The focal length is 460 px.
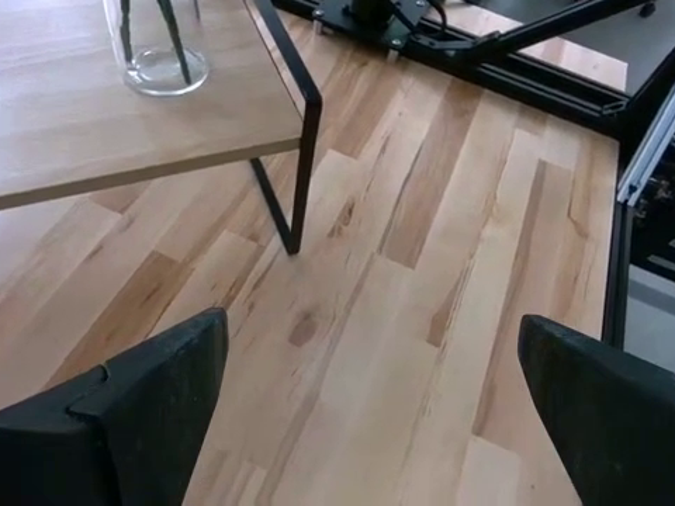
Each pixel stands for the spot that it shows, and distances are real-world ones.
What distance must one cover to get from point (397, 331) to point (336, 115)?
265mm

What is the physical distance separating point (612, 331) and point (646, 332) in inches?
48.14

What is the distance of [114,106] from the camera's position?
286 mm

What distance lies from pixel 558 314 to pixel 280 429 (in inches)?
10.96

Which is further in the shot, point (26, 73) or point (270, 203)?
point (270, 203)

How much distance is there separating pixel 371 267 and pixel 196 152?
8.08 inches

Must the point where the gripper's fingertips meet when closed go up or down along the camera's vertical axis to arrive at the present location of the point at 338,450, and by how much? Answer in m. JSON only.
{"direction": "down", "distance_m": 0.128}

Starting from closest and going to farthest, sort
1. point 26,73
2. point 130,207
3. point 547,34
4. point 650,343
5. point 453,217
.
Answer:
point 26,73
point 130,207
point 453,217
point 547,34
point 650,343

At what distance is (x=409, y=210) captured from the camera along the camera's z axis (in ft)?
1.539

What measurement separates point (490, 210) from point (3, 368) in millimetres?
457

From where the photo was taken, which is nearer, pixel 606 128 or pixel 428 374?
pixel 428 374

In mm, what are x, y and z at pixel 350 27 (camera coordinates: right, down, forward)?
(17, -291, 586)

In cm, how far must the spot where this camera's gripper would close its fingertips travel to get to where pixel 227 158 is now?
20.8

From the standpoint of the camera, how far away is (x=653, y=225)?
0.640 m

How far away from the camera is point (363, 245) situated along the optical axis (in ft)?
1.436

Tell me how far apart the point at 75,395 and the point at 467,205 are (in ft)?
1.505

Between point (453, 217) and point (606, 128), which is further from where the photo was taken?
point (606, 128)

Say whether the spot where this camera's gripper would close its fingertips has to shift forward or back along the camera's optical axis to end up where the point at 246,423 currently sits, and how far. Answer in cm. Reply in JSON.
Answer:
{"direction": "forward", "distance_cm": 23.0}

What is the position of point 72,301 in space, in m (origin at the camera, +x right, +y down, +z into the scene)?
(-0.216, 0.040, 0.369)

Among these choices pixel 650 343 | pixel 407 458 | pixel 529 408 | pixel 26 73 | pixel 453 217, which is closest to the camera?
pixel 26 73

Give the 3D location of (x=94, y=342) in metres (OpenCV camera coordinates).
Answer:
(-0.190, 0.070, 0.355)

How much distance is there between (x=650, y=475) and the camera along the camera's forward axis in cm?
6.8

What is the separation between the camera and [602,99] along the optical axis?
583 mm

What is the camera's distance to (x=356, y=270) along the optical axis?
0.422 m

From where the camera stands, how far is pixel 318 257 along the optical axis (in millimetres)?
424

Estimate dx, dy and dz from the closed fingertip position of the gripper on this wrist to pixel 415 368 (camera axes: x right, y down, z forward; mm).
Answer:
(55, 77, 271)

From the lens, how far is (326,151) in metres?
0.495
